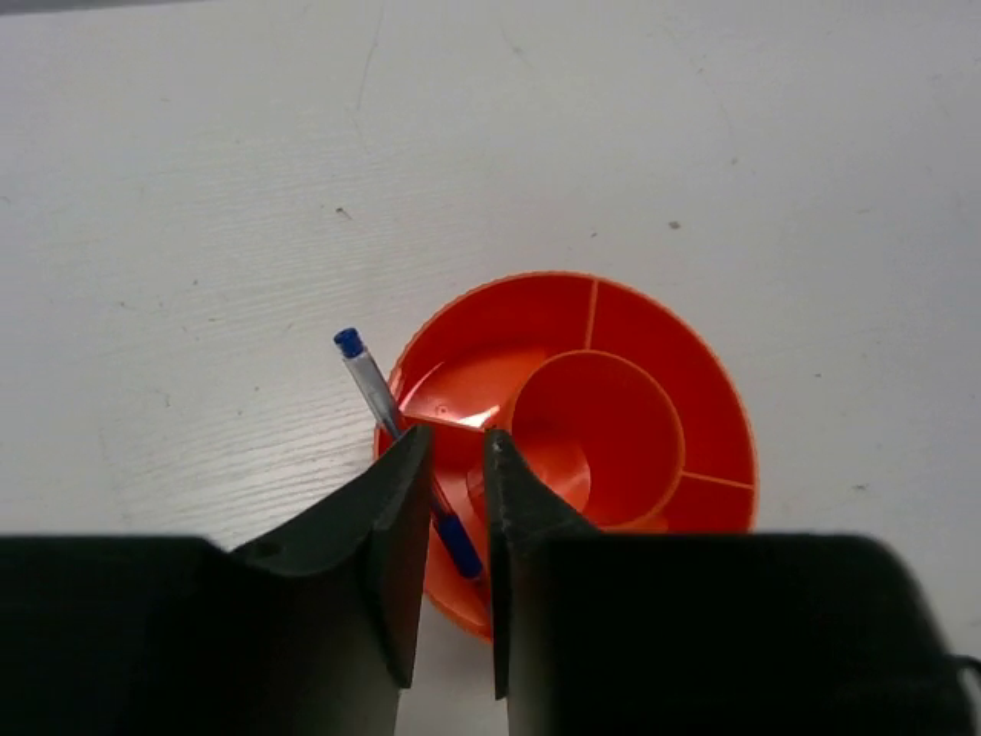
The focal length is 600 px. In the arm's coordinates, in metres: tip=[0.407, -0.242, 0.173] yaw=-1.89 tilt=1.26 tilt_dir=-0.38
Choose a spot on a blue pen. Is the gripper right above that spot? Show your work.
Blue pen: at (359, 361)
Spot straight below the gripper: (403, 521)
Error right in the picture ≈ -0.026 m
Error up in the picture ≈ 0.037 m
Picture right, in the arm's axes = (cos(yaw), sin(yaw)) = (cos(-1.89), sin(-1.89)) = (-0.314, -0.949)
Picture up, in the arm's axes = (-sin(yaw), cos(yaw)) = (0.949, -0.314)
Move = error right × picture right + error up × picture up = -0.026 × (-0.314, -0.949) + 0.037 × (0.949, -0.314) = (0.043, 0.013) m
Target = tip + move = (0.407, -0.242) + (0.043, 0.013) = (0.450, -0.229) m
Distance to move = √(0.043² + 0.013²) = 0.045 m
Lined up (within 0.02 m)? 0.045 ≥ 0.02, so no
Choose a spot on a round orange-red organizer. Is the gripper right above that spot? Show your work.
Round orange-red organizer: at (618, 405)
Spot straight below the gripper: (403, 521)
Error right in the picture ≈ 0.074 m
Error up in the picture ≈ 0.036 m
Picture right, in the arm's axes = (cos(yaw), sin(yaw)) = (cos(-1.89), sin(-1.89)) = (-0.314, -0.949)
Picture up, in the arm's axes = (-sin(yaw), cos(yaw)) = (0.949, -0.314)
Move = error right × picture right + error up × picture up = 0.074 × (-0.314, -0.949) + 0.036 × (0.949, -0.314) = (0.011, -0.082) m
Target = tip + move = (0.407, -0.242) + (0.011, -0.082) = (0.418, -0.324) m
Distance to move = √(0.011² + (-0.082)²) = 0.083 m
Lined up (within 0.02 m)? 0.083 ≥ 0.02, so no
